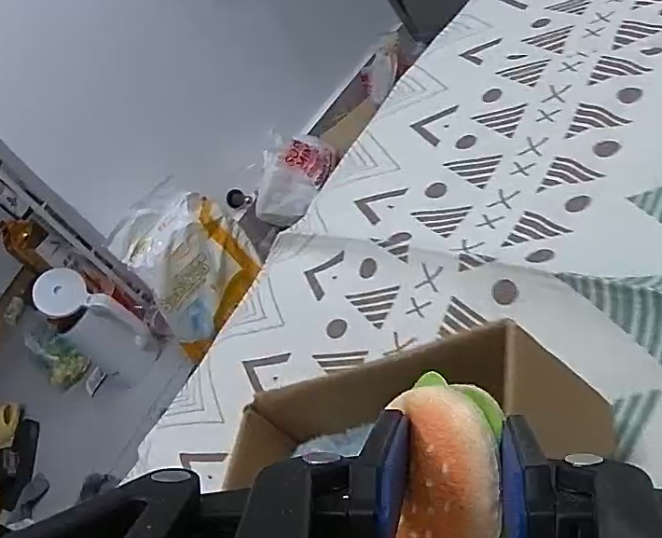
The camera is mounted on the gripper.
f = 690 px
Between the surface at (626, 396) and the surface at (368, 378), what's the distance, in mm? No need to be exact.
119
Can you see whether the surface at (247, 268) or the surface at (425, 196) is farther from the camera?
surface at (247, 268)
As seen in the photo, which lies farther from the camera: the surface at (5, 204) or the surface at (626, 396)?
surface at (5, 204)
